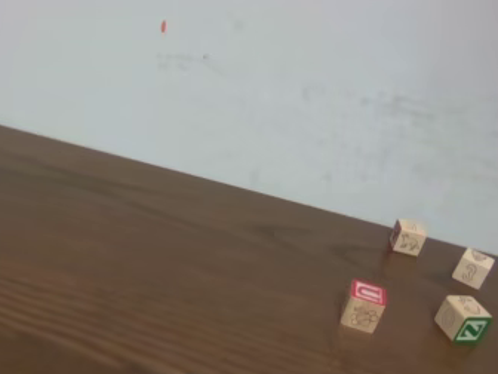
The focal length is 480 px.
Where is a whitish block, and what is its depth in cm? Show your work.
Position in the image: (366, 303)
Endpoints: (358, 328), (372, 284)
Size in the image = √((372 − 358)² + (328 − 284)²) = 46 px
Real size ≈ 4.0 cm
Depth = focal length × real size ÷ size in the image = 480 × 4.0 ÷ 46 = 41.7 cm
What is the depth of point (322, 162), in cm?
58.7
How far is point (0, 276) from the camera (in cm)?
38.6
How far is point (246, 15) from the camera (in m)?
0.523
